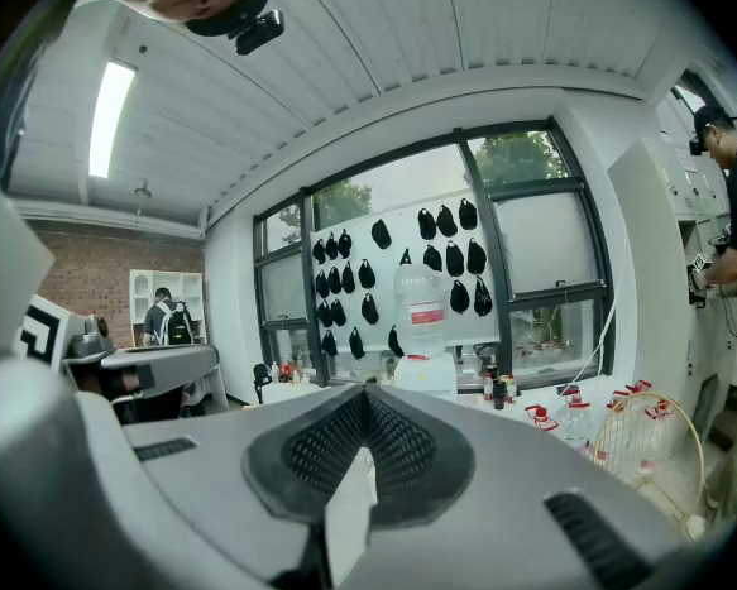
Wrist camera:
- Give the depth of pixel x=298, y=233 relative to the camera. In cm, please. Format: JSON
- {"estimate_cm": 204.2}
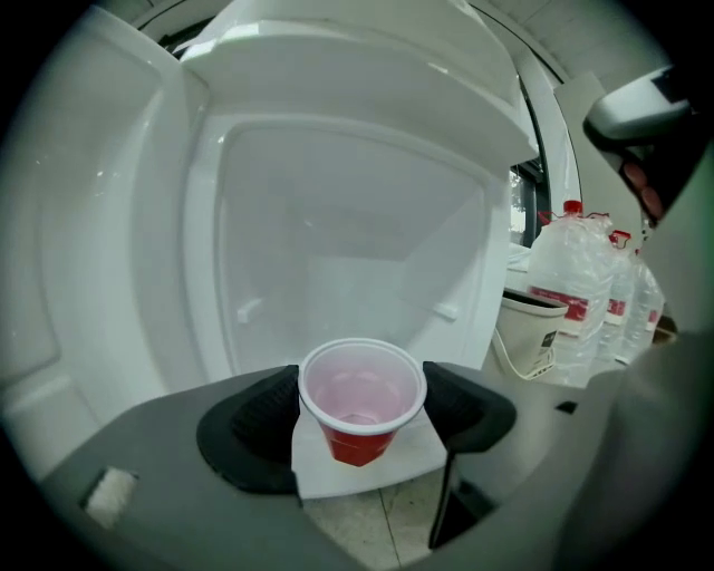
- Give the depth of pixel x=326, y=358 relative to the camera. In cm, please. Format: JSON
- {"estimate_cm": 10.8}
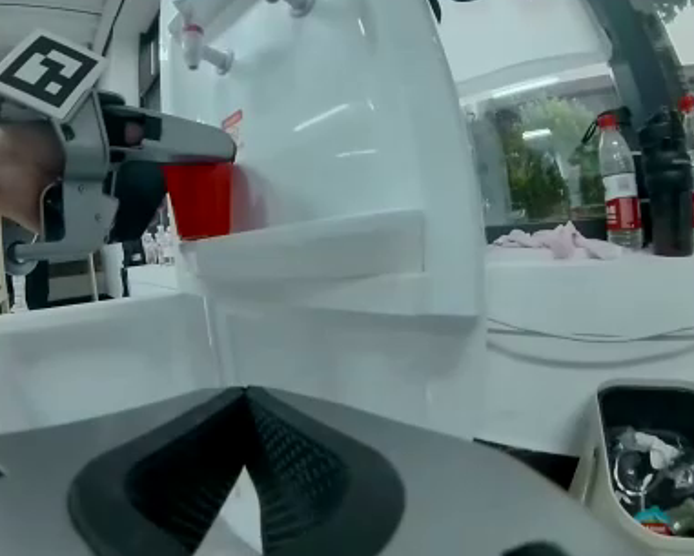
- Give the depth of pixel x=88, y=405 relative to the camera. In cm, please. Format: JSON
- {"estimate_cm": 21.7}
